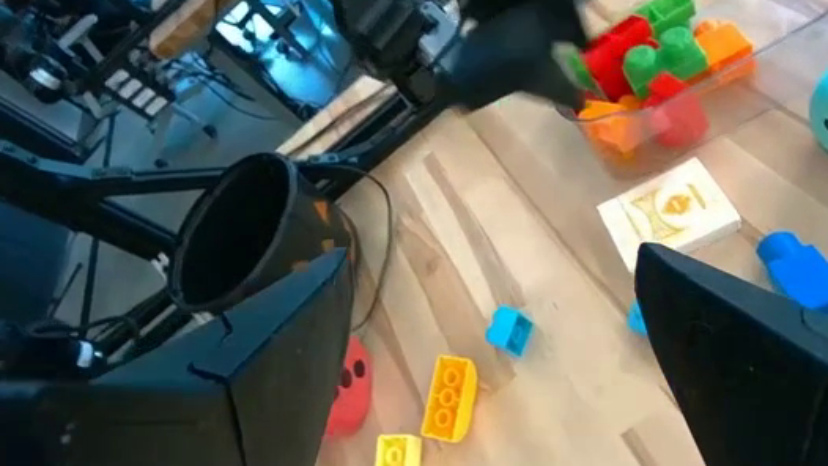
fingers to the green block at pixel (x=682, y=55) how far
Give it in centimetres.
38.2 centimeters

Could you estimate how far the yellow block at pixel (x=454, y=378) is from the fingertips of the gripper (centimetres)?
35.8 centimeters

